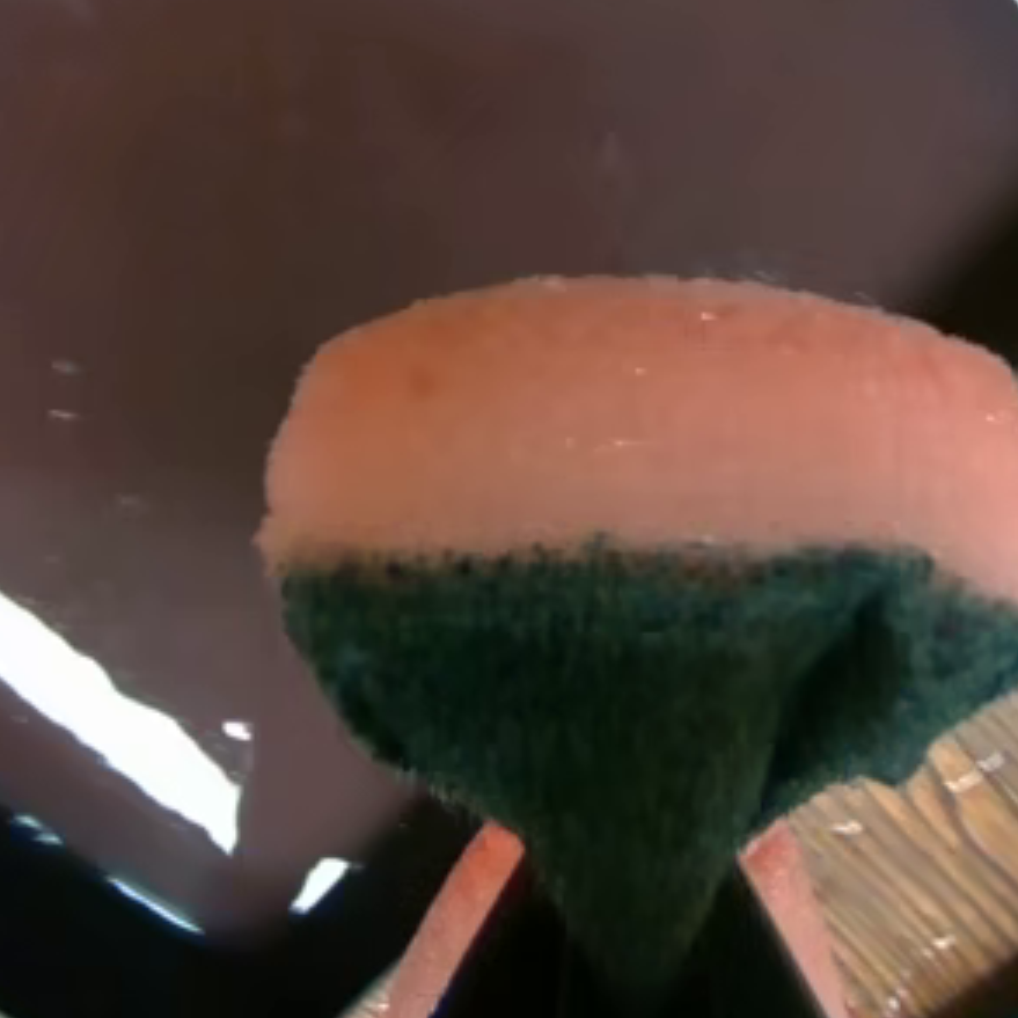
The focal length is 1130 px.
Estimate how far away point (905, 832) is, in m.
0.26
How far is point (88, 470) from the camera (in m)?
0.22
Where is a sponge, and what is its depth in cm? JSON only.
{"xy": [665, 529], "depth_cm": 6.7}
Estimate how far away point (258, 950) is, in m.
0.25
